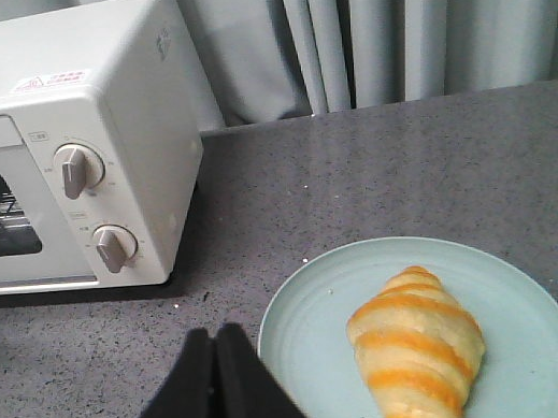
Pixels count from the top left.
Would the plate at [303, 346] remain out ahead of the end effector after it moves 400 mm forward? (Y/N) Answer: N.
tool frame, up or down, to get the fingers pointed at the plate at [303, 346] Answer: Down.
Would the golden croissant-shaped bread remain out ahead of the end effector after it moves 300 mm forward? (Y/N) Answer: N.
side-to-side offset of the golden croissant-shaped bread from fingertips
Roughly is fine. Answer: 125 mm to the right.
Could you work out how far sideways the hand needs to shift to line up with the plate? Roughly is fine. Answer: 67 mm to the right.
